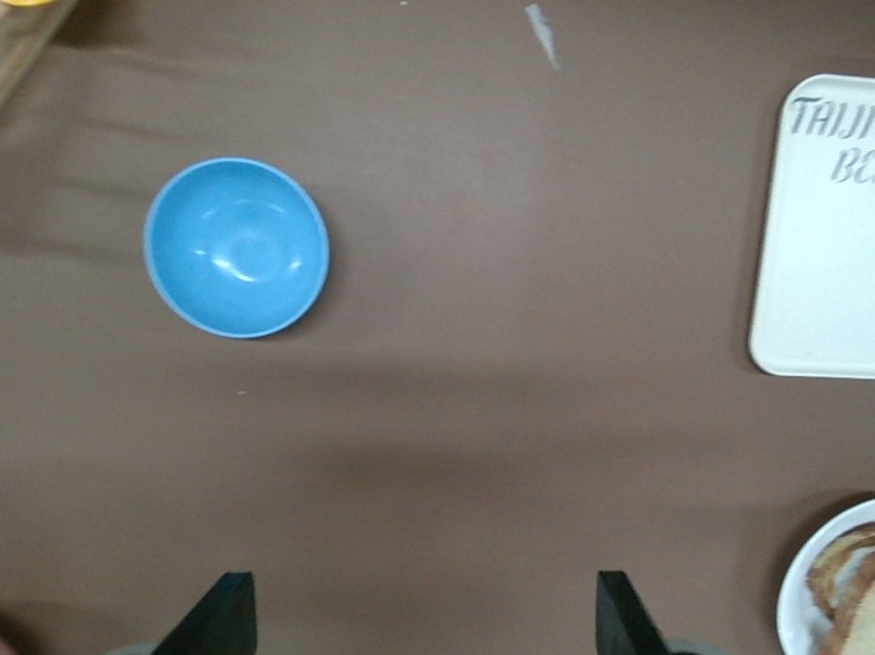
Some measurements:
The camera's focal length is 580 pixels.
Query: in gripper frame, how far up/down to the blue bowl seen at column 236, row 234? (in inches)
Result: 5.6 inches up
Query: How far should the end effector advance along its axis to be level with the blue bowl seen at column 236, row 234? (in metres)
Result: about 0.321 metres
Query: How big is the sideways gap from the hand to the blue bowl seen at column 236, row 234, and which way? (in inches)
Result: 7.0 inches left
